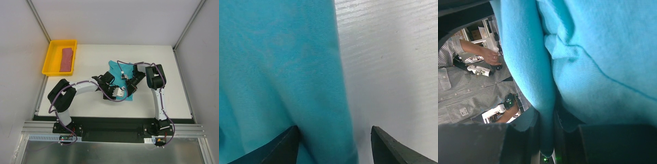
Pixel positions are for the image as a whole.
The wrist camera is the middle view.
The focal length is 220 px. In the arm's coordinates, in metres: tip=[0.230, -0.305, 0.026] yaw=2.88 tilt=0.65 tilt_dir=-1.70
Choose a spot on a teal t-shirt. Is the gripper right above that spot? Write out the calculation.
Teal t-shirt: pixel (259, 54)
Going straight down, the gripper lands at: (331, 133)
Error right in the image ≈ -0.041 m
Error up in the image ≈ 0.053 m
Image right, in the arm's axes = (cos(yaw), sin(yaw)) = (cos(2.88), sin(2.88)) = (-0.966, 0.259)
Image up, in the arm's axes = (-sin(yaw), cos(yaw)) = (-0.259, -0.966)
Move = error right · image right + error up · image up = -0.041 · (-0.966, 0.259) + 0.053 · (-0.259, -0.966) = (0.026, -0.062) m
Target = tip + move = (0.230, -0.305) + (0.026, -0.062) = (0.256, -0.367) m
Length of the move = √(0.026² + (-0.062)²) = 0.067 m
Lined up (within 0.02 m)? 0.067 ≥ 0.02, so no
